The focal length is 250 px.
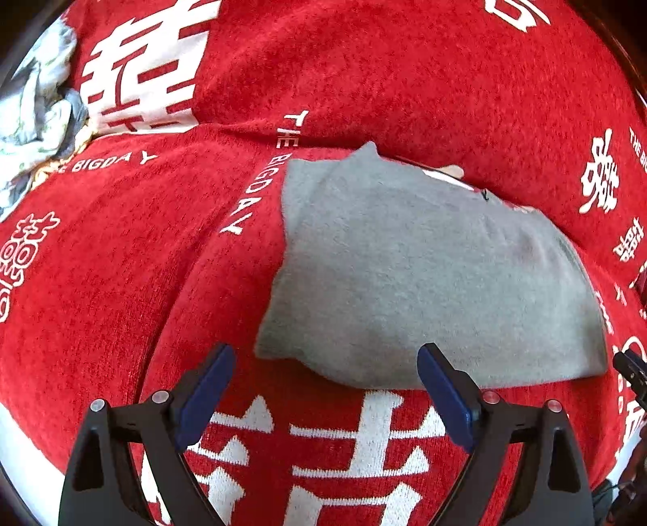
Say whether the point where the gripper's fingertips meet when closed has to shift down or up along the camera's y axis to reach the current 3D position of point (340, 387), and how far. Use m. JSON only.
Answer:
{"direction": "down", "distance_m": 0.030}

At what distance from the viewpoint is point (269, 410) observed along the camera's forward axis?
4.96 inches

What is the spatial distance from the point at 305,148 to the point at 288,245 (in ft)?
0.733

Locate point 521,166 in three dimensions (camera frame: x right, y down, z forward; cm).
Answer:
(30.1, -16.9, 27.0)

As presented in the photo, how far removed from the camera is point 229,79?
0.245m

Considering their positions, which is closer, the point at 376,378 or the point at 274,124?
the point at 376,378

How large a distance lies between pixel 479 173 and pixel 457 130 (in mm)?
88

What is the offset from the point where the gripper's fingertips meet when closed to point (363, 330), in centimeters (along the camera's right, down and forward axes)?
(2.3, -0.2, 1.7)

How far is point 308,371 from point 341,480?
7.0 centimetres

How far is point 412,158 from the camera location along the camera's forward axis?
1.066ft

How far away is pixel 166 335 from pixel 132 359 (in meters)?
0.036

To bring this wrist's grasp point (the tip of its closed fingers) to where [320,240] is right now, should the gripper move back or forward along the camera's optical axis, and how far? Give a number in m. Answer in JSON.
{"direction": "forward", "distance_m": 0.052}

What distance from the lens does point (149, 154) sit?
25.7cm

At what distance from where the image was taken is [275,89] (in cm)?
26.7

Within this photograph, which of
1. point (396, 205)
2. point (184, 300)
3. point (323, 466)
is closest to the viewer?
point (323, 466)

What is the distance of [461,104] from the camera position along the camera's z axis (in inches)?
9.09

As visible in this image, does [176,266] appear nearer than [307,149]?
Yes

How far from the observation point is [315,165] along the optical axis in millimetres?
251

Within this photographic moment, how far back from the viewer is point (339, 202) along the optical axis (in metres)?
0.212

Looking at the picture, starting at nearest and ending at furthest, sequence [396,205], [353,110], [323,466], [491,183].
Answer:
[323,466] → [396,205] → [353,110] → [491,183]

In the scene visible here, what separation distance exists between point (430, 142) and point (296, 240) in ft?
0.820

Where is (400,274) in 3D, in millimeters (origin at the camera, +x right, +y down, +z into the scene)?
(53, -2, 170)

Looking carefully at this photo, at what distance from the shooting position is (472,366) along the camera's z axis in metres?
0.143

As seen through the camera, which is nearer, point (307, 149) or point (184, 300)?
point (184, 300)

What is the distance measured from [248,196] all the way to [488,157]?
33.7cm

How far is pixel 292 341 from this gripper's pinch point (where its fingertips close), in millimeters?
24

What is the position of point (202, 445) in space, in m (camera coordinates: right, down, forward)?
(-0.073, 0.100, 0.110)
